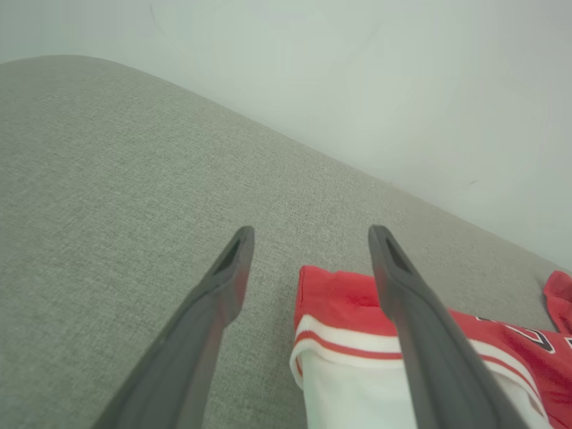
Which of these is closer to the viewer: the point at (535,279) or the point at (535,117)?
the point at (535,279)

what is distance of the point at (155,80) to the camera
approximately 0.36 metres

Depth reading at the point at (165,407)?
approximately 0.05 metres

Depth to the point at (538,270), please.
approximately 0.32 metres

